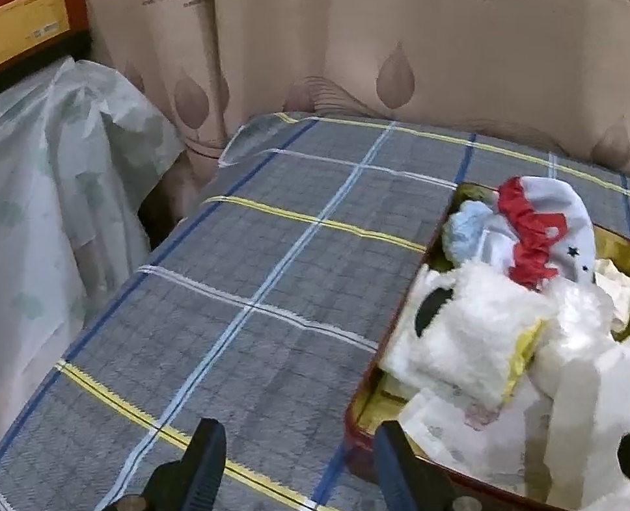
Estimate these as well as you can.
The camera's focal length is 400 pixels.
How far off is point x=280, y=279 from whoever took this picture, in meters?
0.303 meters
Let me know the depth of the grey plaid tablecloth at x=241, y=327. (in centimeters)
26.7 centimeters
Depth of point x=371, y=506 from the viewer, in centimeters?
17.3 centimeters
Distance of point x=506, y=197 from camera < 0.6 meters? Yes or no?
yes
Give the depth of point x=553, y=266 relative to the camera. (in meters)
0.222 meters
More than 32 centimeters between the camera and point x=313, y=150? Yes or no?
yes
